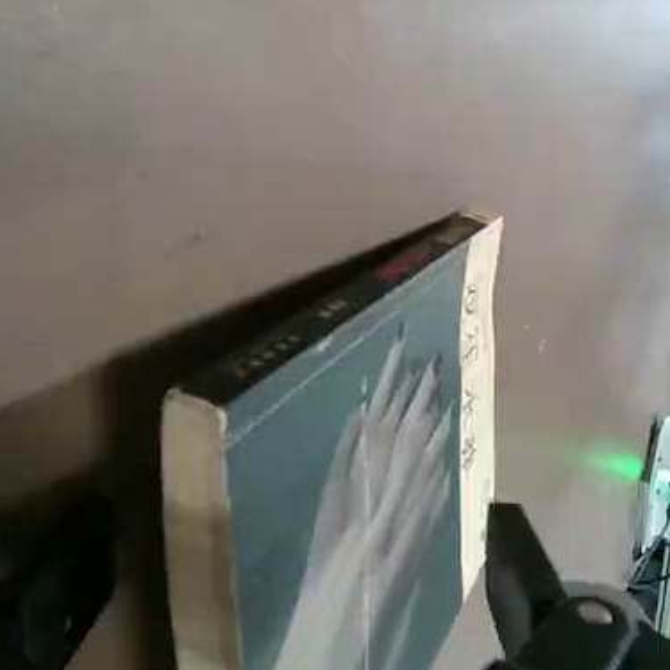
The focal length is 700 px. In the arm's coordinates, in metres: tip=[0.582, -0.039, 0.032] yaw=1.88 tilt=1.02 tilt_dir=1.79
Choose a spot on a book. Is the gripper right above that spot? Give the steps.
Book: pixel (329, 452)
Where the gripper would land: (302, 517)
Offset right in the image ≈ 0.013 m
Offset up in the image ≈ 0.011 m
Image right, in the arm's axes = (cos(yaw), sin(yaw)) = (cos(1.88), sin(1.88)) = (-0.304, 0.953)
Image up, in the arm's axes = (-sin(yaw), cos(yaw)) = (-0.953, -0.304)
Move = offset right · image right + offset up · image up = 0.013 · (-0.304, 0.953) + 0.011 · (-0.953, -0.304) = (-0.014, 0.009) m
Target = tip + move = (0.582, -0.039) + (-0.014, 0.009) = (0.568, -0.030) m
Distance to move = √((-0.014)² + 0.009²) = 0.017 m
Lined up (within 0.02 m)? 0.017 < 0.02, so yes
